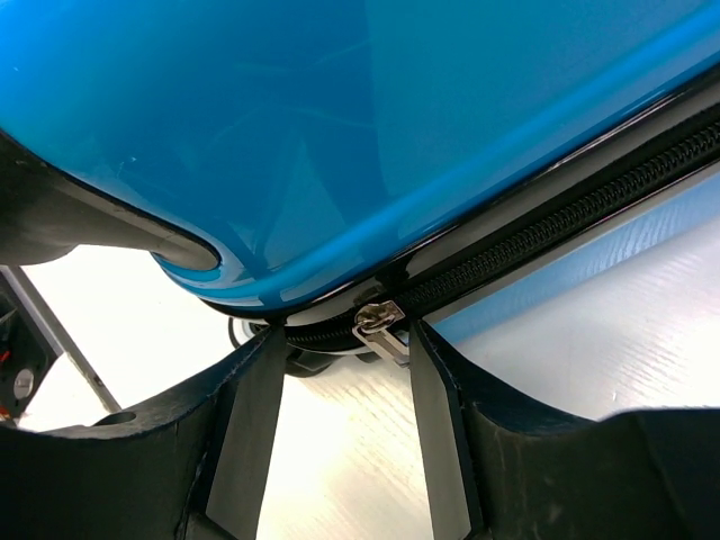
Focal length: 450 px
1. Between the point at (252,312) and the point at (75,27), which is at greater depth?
point at (252,312)
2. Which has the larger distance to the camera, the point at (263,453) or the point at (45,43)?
point at (263,453)
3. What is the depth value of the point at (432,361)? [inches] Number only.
4.1
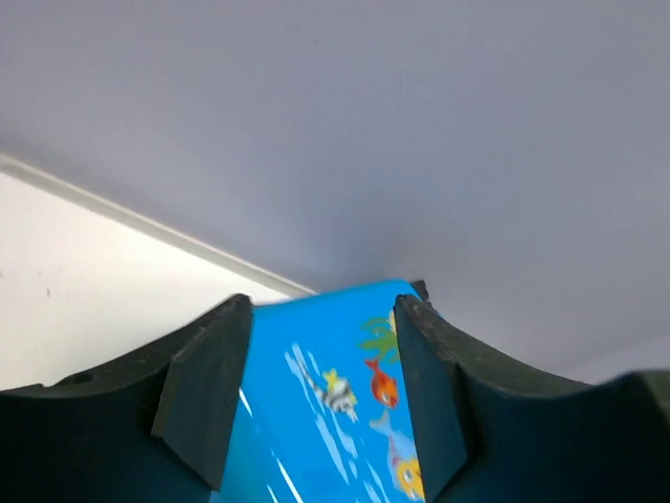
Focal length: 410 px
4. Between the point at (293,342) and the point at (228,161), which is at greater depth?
point at (228,161)
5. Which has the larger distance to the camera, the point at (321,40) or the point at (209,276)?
point at (209,276)
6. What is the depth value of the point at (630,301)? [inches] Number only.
28.1
